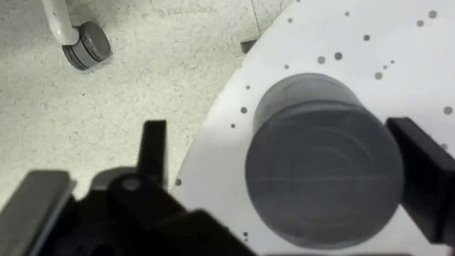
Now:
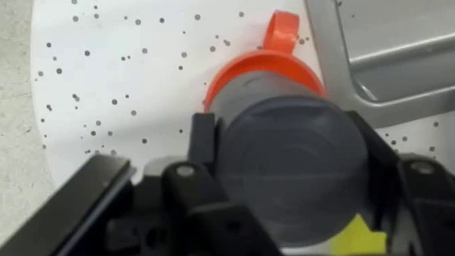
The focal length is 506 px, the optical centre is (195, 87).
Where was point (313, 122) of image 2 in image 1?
moved
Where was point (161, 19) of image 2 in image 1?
out of view
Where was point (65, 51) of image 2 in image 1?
out of view
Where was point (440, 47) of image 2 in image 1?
out of view
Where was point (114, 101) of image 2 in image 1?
out of view
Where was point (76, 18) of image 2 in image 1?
out of view
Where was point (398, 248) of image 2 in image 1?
on the gripper
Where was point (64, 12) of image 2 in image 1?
out of view
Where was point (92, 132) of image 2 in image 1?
out of view
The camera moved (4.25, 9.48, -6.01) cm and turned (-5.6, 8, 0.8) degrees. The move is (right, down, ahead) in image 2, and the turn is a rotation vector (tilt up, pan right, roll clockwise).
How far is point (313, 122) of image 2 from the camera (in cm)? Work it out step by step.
Same point in image 1: it moved, so can't triangulate
Depth by eye ≈ 14.4 cm
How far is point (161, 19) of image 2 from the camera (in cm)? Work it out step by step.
Same point in image 1: out of view, so can't triangulate
Depth by eye ≈ 27.4 cm
